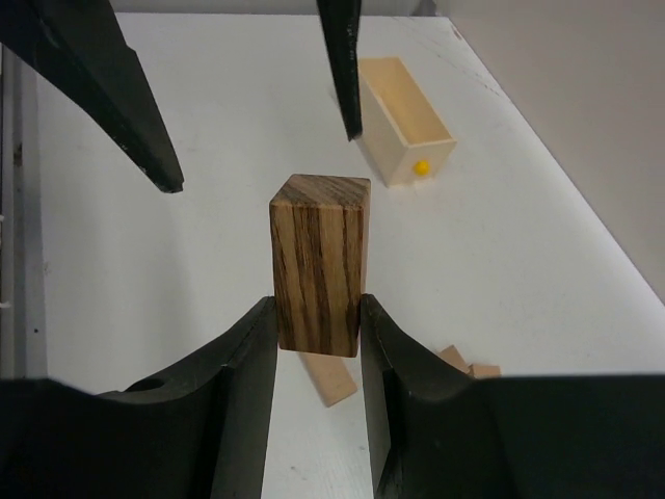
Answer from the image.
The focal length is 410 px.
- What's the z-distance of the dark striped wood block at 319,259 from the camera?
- 13.6 cm.
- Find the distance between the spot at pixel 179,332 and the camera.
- 38.2 cm.
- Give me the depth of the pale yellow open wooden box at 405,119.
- 57.6 cm.
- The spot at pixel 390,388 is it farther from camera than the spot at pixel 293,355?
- No.
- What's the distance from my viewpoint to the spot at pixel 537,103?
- 65.5 cm.
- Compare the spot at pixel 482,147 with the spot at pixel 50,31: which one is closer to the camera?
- The spot at pixel 50,31.
